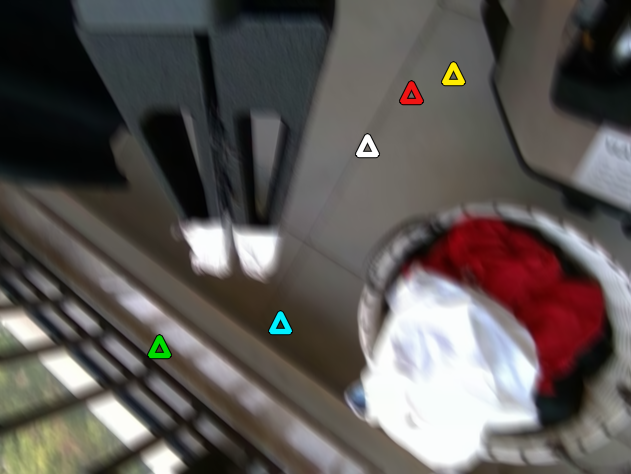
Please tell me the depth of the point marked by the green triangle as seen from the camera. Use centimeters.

98.5 cm.

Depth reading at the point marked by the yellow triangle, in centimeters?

110.7 cm.

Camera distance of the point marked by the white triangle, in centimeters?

113.6 cm.

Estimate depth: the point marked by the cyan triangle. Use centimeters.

113.8 cm.

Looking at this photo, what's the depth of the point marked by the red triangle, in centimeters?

112.7 cm.

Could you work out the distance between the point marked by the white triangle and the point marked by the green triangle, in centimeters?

65.9 cm.

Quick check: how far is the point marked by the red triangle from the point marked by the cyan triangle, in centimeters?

62.5 cm.

